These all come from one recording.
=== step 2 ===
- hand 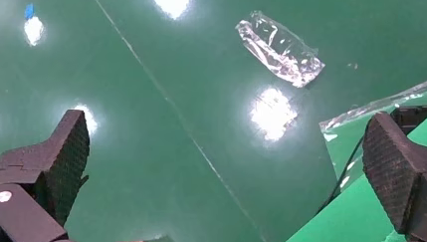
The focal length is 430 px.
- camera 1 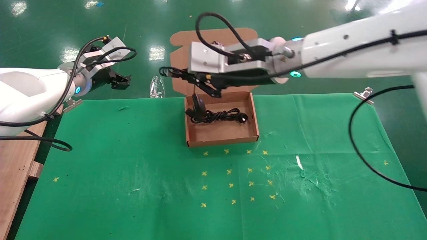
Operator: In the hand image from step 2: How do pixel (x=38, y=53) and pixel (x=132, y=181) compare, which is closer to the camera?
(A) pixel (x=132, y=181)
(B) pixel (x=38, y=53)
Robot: A
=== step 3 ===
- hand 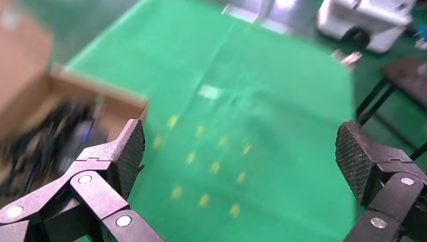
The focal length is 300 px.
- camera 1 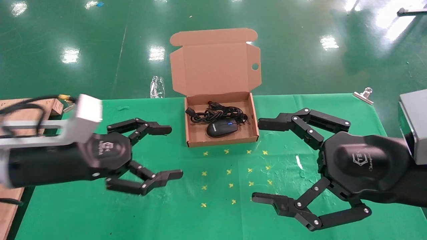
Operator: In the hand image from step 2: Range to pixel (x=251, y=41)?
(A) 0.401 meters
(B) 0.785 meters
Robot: A
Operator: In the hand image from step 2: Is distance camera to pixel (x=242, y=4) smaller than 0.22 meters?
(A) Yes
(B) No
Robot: B
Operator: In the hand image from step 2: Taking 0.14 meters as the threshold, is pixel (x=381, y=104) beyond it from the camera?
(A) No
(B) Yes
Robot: B
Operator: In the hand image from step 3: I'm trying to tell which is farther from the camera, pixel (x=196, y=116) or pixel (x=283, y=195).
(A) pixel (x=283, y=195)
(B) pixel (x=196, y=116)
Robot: B
